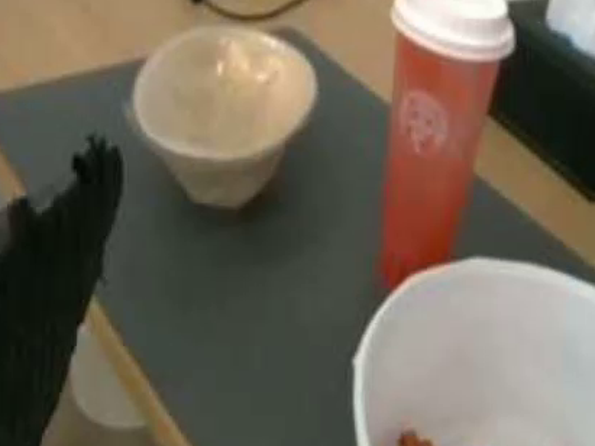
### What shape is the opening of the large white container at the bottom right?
Round

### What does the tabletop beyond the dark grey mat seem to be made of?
It seems to be made of light-coloured wood or a wood-look material.

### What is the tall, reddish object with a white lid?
It looks like a tall drink cup or bottle with a pale logo on its side.

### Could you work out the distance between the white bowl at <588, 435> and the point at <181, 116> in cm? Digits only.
39.3

